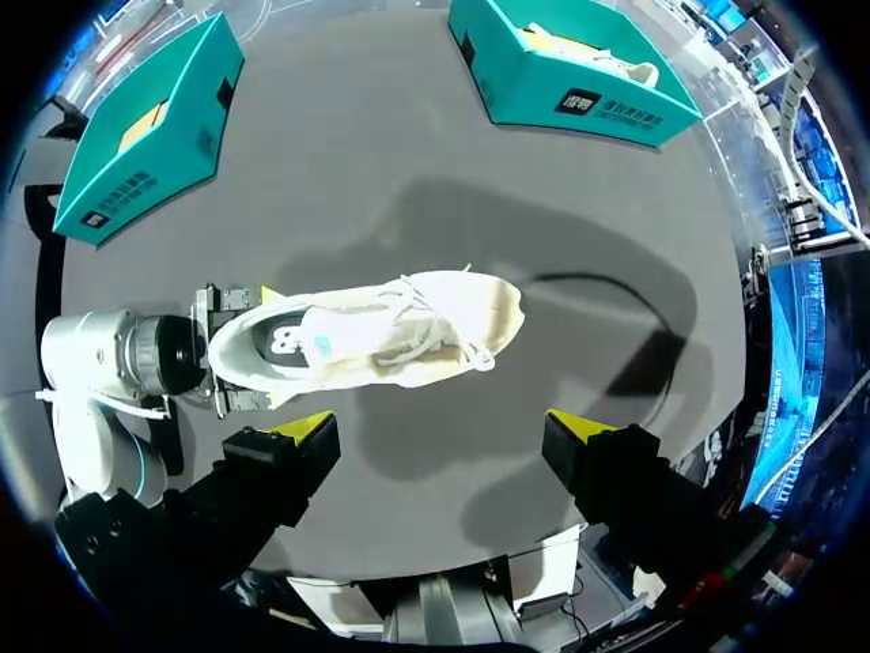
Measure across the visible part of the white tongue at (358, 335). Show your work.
Actual size ≈ 3.6 cm
Edges: (354, 310), (363, 357)
Apparent size = √((363 - 354)² + (357 - 310)²) = 48 px
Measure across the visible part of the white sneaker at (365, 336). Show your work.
Actual size ≈ 7.6 cm
Edges: (358, 288), (373, 382)
Apparent size = √((373 - 358)² + (382 - 288)²) = 95 px
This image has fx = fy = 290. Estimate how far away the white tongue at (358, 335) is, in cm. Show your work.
Distance from the camera = focal length × actual size / apparent size = 290 × 3.6 / 48 = 21.8 cm
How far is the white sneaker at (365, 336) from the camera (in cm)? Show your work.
Distance from the camera = focal length × actual size / apparent size = 290 × 7.6 / 95 = 23.2 cm
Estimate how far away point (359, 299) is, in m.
0.217
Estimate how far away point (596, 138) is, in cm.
35.6
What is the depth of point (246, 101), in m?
0.284
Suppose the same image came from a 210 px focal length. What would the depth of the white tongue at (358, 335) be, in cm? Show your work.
Distance from the camera = focal length × actual size / apparent size = 210 × 3.6 / 48 = 15.8 cm
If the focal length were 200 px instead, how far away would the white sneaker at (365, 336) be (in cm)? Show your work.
Distance from the camera = focal length × actual size / apparent size = 200 × 7.6 / 95 = 16.0 cm
